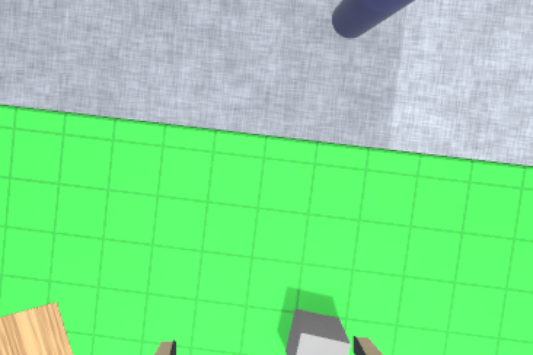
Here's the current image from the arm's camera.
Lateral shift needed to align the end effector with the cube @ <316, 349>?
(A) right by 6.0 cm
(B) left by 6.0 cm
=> (A) right by 6.0 cm
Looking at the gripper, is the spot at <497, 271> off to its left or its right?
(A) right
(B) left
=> (A) right
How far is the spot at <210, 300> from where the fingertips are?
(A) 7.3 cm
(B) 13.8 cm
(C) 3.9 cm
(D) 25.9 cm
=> (D) 25.9 cm
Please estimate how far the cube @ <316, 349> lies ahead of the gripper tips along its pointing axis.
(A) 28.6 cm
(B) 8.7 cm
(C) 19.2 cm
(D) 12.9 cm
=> (C) 19.2 cm
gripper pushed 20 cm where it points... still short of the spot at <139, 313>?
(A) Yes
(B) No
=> (A) Yes
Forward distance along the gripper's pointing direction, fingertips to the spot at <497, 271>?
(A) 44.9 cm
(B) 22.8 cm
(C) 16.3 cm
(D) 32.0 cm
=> (B) 22.8 cm
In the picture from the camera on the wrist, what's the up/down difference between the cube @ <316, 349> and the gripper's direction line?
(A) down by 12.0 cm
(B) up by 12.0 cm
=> (A) down by 12.0 cm
